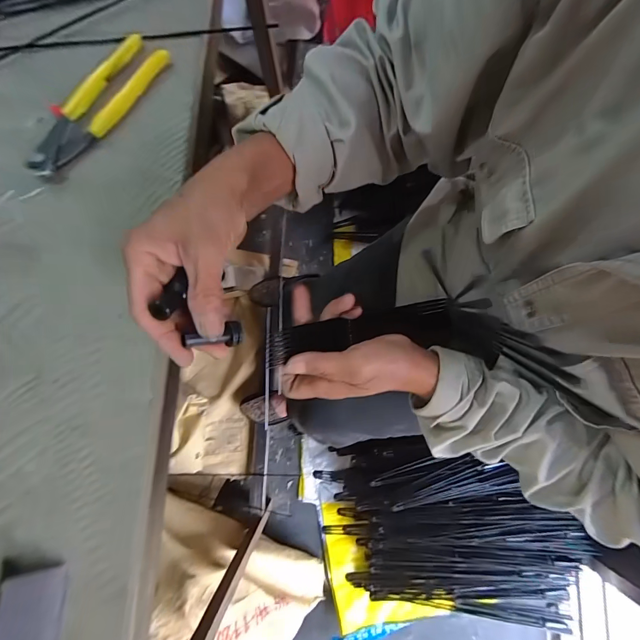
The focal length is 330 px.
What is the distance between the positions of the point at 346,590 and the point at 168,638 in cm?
58.7

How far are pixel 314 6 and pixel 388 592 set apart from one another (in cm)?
182.8

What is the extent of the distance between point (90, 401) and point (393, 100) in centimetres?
35.0

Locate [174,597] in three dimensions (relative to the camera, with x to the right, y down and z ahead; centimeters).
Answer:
(-23.6, 45.1, 53.4)

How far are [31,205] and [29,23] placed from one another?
0.21 m

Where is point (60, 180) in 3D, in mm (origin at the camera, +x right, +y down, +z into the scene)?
(-238, -128, 302)

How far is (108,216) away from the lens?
0.941 ft

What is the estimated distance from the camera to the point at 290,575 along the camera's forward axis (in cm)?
85.2

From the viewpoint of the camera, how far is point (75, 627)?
0.769 ft

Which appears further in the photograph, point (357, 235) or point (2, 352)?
point (357, 235)

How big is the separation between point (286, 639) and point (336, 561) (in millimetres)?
230

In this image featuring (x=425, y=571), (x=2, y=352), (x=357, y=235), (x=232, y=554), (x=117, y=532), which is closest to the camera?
(x=117, y=532)

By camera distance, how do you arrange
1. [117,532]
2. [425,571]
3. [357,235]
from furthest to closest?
[357,235]
[425,571]
[117,532]

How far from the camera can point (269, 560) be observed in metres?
0.82

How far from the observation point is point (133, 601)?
23.9cm

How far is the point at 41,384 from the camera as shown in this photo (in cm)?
27.0

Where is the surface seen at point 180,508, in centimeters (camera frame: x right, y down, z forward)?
(-31.2, 42.2, 73.5)

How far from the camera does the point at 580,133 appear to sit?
6.89 inches

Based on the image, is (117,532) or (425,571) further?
(425,571)

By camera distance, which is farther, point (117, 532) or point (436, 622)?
point (436, 622)

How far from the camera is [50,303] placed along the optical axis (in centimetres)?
28.2

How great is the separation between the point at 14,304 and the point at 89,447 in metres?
0.14

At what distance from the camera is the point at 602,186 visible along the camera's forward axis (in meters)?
0.16
